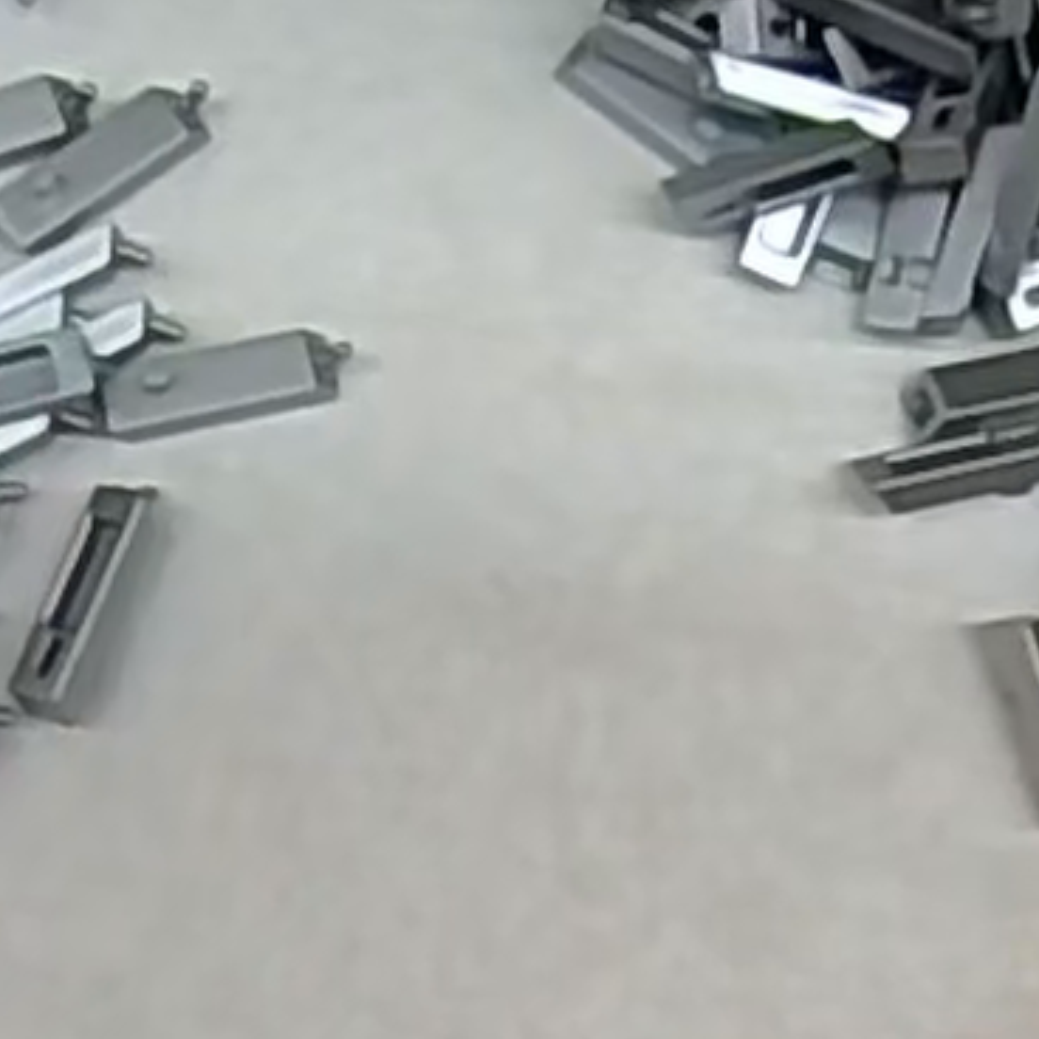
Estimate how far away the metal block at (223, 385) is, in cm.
22.8
